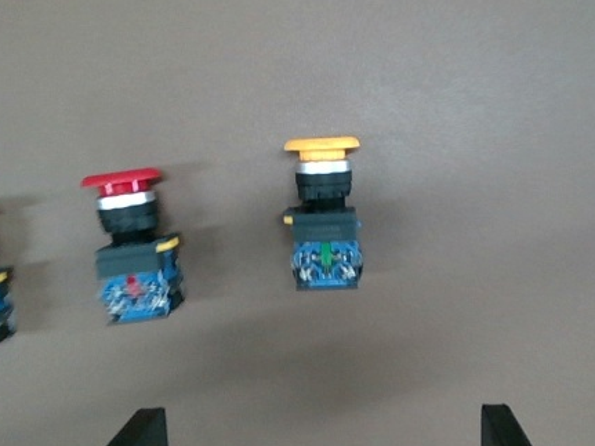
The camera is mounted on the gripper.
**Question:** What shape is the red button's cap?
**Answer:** Wide, like a mushroom head

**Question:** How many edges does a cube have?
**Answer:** 12 edges

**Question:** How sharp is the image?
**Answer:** The image is a little soft and grainy.

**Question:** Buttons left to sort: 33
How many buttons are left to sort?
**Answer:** 33 buttons

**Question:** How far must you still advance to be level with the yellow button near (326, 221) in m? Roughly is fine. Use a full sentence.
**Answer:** In the pointing direction, the distance still to close between the jaws and the yellow button near (326, 221) is 0.13m.

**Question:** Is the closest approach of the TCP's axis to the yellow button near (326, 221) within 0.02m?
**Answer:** No.

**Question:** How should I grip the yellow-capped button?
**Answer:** Gently, around its body

